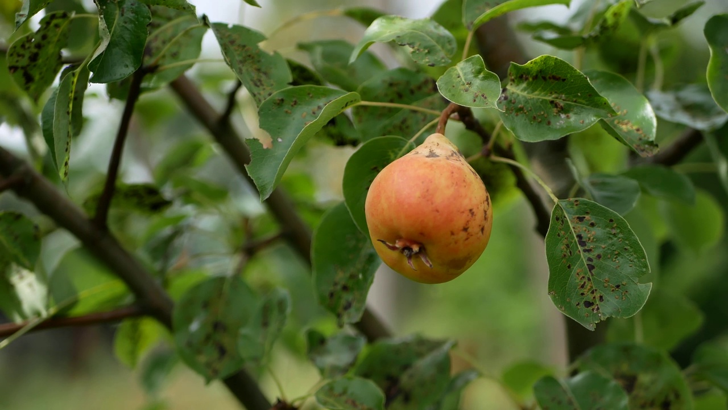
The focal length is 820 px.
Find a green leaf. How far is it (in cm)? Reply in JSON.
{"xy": [594, 263], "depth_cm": 39.5}
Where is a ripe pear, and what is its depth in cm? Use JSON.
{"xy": [429, 212], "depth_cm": 36.4}
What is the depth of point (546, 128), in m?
0.395
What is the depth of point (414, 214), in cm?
36.4
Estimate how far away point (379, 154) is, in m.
0.426
